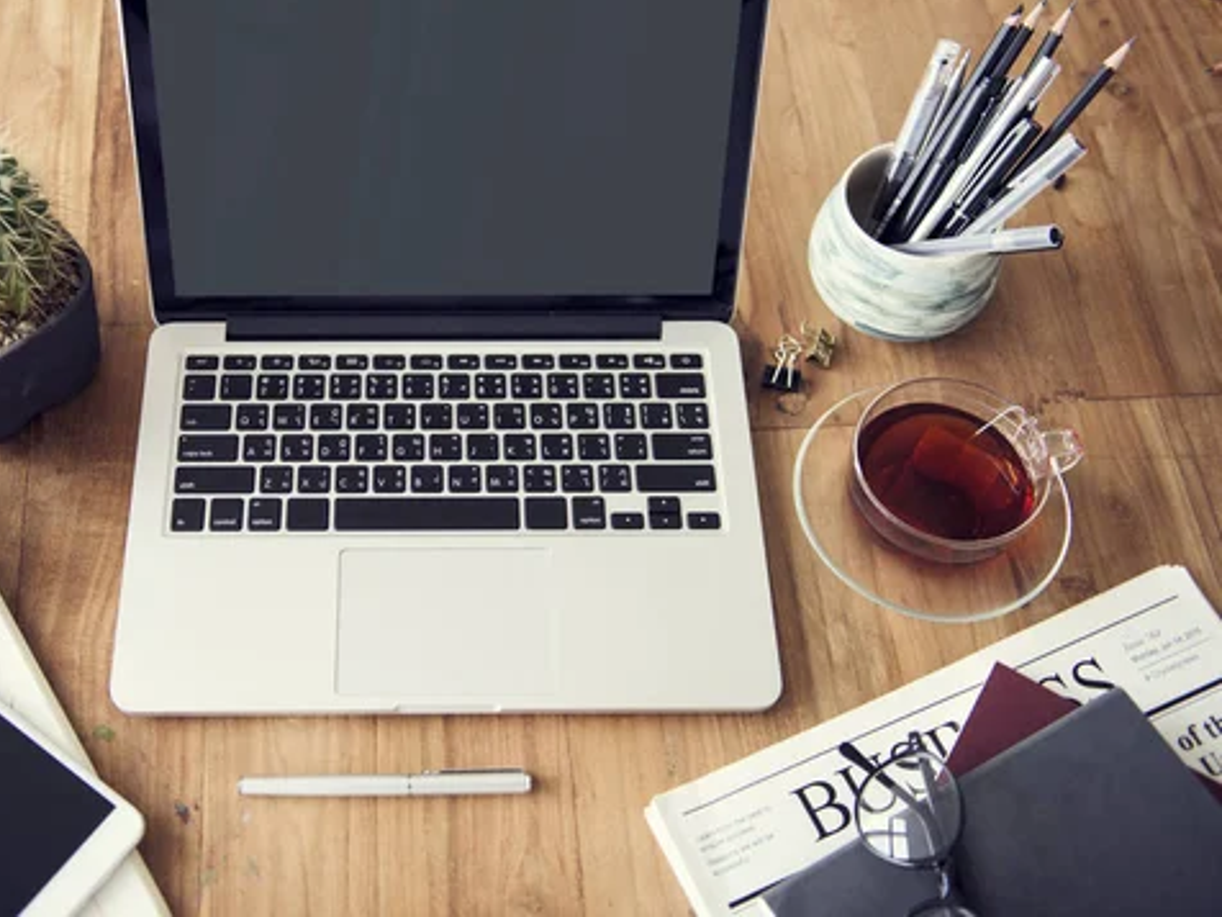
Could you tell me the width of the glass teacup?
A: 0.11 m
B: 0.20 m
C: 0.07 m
A

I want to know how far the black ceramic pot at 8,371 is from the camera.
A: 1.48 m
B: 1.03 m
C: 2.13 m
B

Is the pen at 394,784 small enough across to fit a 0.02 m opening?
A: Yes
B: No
A

